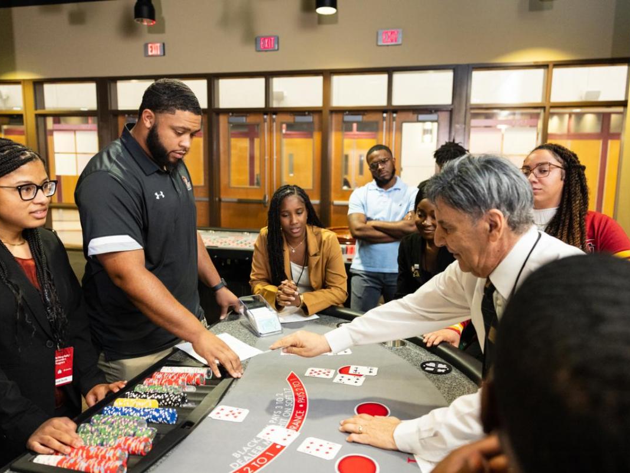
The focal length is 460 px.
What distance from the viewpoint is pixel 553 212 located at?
203 cm

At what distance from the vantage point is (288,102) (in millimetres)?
5969

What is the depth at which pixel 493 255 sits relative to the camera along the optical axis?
3.95ft

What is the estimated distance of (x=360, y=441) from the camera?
1136 millimetres

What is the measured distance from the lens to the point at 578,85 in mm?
5125

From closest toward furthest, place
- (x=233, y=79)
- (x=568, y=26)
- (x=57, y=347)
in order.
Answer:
(x=57, y=347), (x=568, y=26), (x=233, y=79)

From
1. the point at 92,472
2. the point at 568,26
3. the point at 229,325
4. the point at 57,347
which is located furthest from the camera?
the point at 568,26

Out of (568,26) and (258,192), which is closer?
(568,26)

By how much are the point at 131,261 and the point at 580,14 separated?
5.39 meters

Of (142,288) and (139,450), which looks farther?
(142,288)

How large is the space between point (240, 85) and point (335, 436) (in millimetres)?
5587

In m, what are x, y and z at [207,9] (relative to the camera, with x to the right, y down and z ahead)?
(-1.37, -2.89, 5.85)

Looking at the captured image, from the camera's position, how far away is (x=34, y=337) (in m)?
1.49

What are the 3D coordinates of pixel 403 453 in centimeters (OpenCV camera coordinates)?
(22, 53, 111)

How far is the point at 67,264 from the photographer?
5.60 ft

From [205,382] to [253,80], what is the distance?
17.1 feet

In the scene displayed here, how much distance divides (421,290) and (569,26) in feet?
15.7

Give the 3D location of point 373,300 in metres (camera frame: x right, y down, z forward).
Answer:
(0.46, 0.50, 3.60)

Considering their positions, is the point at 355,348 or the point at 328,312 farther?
the point at 328,312

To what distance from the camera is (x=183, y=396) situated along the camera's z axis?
4.34 ft

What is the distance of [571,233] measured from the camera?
197 cm

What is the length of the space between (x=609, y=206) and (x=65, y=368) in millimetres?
5693

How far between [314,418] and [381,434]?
21 cm
